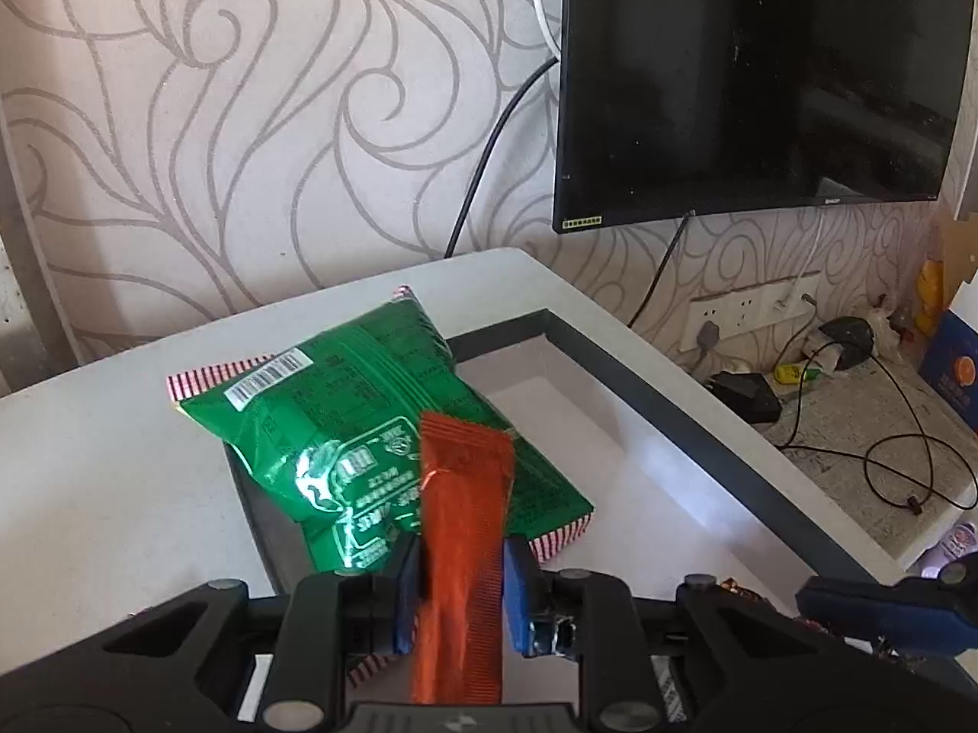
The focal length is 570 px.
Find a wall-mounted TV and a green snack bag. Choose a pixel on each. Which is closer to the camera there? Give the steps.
Wall-mounted TV: at (755, 66), depth ~ 44.8 cm
Green snack bag: at (358, 432), depth ~ 17.6 cm
Compare the depths: 17.6 < 44.8
Closer: green snack bag
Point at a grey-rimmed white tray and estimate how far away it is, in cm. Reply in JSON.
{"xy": [672, 414], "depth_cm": 23.0}
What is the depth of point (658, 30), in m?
0.39
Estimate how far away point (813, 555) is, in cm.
17.8
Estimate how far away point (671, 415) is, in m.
0.23
